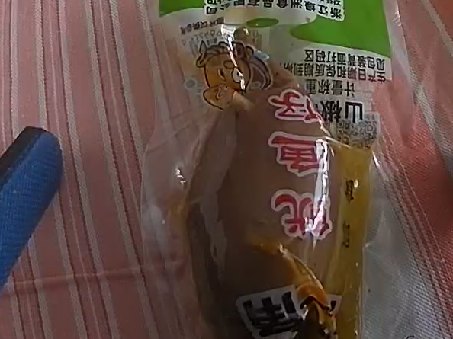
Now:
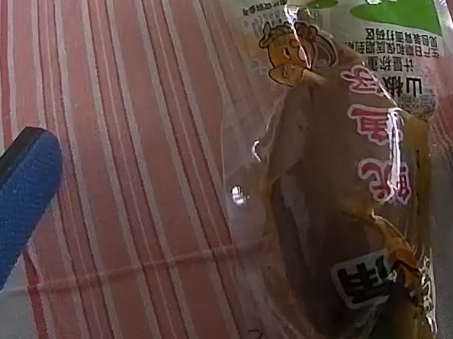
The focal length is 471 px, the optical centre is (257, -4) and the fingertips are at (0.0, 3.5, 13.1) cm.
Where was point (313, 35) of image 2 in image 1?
[250, 56]
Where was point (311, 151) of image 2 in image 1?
[231, 177]
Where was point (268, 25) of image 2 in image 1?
[204, 44]
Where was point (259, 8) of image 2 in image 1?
[196, 27]
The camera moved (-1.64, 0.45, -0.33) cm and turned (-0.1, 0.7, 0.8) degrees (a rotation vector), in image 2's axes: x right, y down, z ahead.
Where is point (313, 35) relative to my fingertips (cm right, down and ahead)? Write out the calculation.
In image 1: (250, 56)
Lens distortion: small
With the camera's turn undone = (250, 56) rotated by (0.1, -0.7, -0.8) degrees = (245, 55)
Disparity in x = 245 - 313 = -68 px
Pixels from centre = 245 - 257 = -12 px
Depth = (focal length * move right - pixels from centre * move ahead) / disparity = (471 * (-1.64) - (-12) * (-0.33)) / (-68) = (-772.44 - 3.96) / (-68) = -776.4 / (-68) = 11.4 cm
Right of the camera = (x - centre x) * depth / focal length = (313 - 257) * 11.4 / 471 = 1.4 cm
Down from the camera = (y - centre y) * depth / focal length = (35 - (-4)) * 11.4 / 471 = 0.9 cm
Offset = (right, down, depth) - fingertips = (1.4, 0.9, 11.4) - (0.0, 3.5, 13.1) = (1.4, -2.6, -1.7) cm
Between the fingers? no
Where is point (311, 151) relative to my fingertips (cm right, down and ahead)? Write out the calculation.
In image 1: (231, 177)
Lens distortion: noticeable, but triangulation still works here
With the camera's turn undone = (231, 177) rotated by (0.1, -0.7, -0.8) degrees = (228, 177)
Disparity in x = 228 - 311 = -83 px
Pixels from centre = 228 - 257 = -29 px
Depth = (focal length * move right - pixels from centre * move ahead) / disparity = (471 * (-1.64) - (-29) * (-0.33)) / (-83) = (-772.44 - 9.57) / (-83) = -782.01 / (-83) = 9.4 cm
Right of the camera = (x - centre x) * depth / focal length = (311 - 257) * 9.4 / 471 = 1.1 cm
Down from the camera = (y - centre y) * depth / focal length = (151 - (-4)) * 9.4 / 471 = 3.1 cm
Offset = (right, down, depth) - fingertips = (1.1, 3.1, 9.4) - (0.0, 3.5, 13.1) = (1.1, -0.4, -3.7) cm
Between the fingers? maybe
